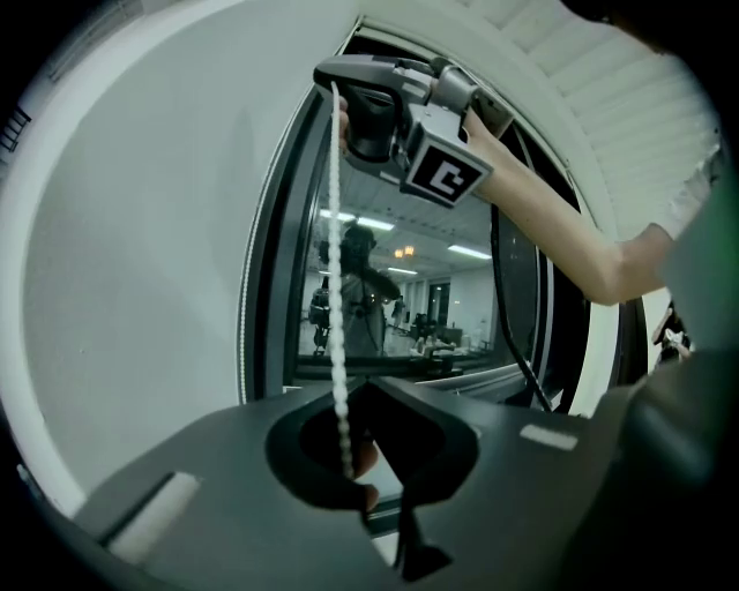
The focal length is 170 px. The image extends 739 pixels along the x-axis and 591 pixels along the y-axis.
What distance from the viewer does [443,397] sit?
0.224 ft

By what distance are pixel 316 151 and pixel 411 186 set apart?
265mm

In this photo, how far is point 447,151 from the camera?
0.311 ft

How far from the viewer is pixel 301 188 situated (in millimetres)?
264

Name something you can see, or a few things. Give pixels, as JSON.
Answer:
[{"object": "chain", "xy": [336, 287]}]

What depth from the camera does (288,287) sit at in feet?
0.825

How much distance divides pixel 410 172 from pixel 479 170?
5.4cm

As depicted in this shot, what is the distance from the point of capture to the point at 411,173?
125mm

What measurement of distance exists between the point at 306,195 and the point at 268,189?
66 millimetres

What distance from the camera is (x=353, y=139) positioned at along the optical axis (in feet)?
0.416

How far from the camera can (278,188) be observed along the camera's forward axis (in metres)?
0.242

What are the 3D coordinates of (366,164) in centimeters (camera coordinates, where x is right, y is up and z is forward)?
(-0.3, 12.3, 14.2)

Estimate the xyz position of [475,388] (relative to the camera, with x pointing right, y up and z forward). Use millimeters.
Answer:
(275, -248, 383)

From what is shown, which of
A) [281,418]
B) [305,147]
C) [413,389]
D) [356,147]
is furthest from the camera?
[305,147]

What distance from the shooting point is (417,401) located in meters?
0.068

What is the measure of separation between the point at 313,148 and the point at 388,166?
246 mm

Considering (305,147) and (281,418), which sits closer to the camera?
(281,418)

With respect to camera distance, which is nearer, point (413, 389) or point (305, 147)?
point (413, 389)
